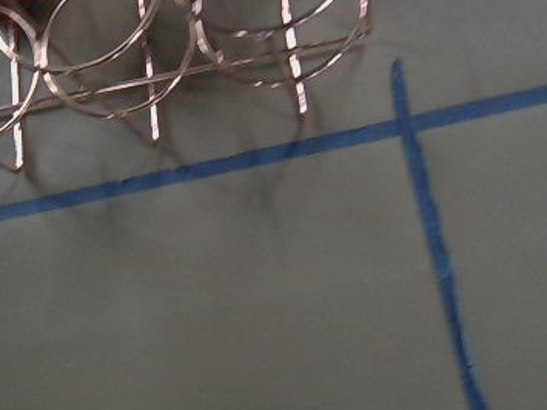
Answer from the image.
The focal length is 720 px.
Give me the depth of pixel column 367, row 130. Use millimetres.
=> Roughly 403 millimetres.
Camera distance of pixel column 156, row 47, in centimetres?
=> Roughly 43.2 centimetres.
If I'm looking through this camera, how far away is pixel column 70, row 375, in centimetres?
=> Roughly 39.6 centimetres.
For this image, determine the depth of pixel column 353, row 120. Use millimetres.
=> Roughly 405 millimetres.
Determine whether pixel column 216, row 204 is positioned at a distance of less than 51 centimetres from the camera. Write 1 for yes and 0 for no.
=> 1
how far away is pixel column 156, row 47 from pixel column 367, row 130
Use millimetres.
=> Roughly 138 millimetres.
